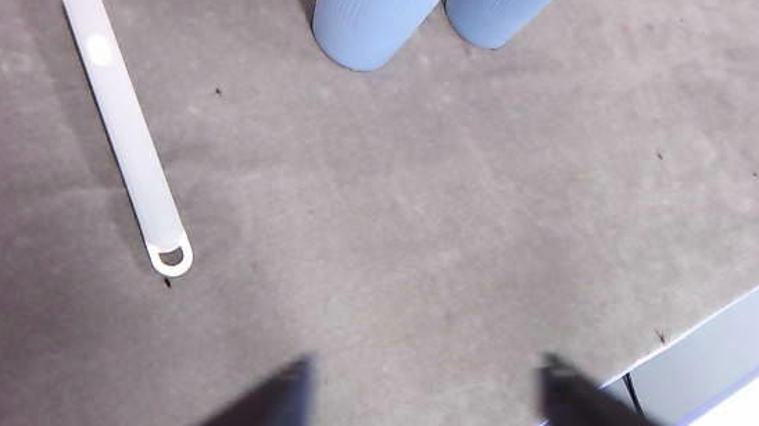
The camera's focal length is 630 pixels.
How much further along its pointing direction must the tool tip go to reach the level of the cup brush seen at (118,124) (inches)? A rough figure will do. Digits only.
8
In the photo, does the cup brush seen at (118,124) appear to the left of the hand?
yes
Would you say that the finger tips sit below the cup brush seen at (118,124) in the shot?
yes
